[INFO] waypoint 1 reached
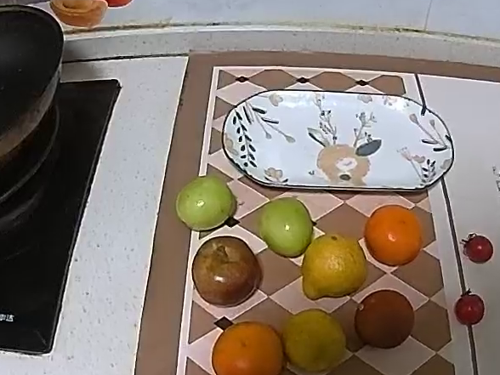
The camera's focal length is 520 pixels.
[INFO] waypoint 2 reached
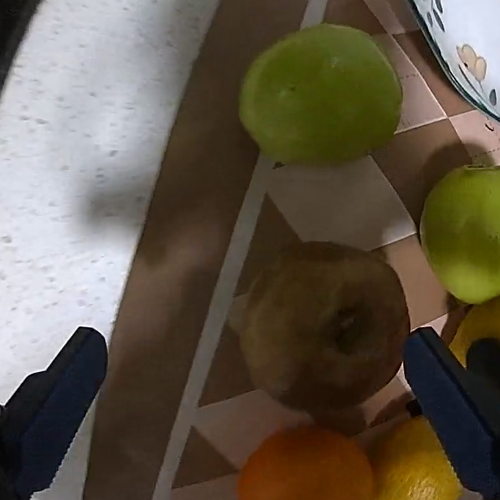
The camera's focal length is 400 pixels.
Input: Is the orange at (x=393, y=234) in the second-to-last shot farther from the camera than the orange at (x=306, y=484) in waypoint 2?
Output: Yep.
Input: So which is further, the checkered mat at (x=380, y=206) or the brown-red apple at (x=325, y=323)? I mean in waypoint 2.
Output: The checkered mat.
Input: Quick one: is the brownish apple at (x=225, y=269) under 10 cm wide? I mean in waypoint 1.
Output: Yep.
